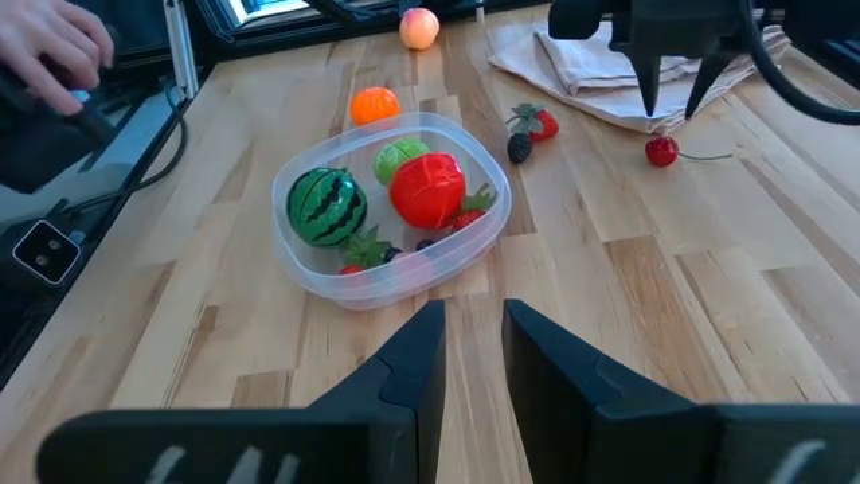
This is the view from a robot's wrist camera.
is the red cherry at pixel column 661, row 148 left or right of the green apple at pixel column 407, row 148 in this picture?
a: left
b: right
b
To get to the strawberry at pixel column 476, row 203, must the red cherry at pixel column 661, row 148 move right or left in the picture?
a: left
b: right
a
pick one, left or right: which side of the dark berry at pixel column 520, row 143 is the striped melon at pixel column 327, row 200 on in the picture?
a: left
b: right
a
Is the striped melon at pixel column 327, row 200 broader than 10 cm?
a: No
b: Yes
a
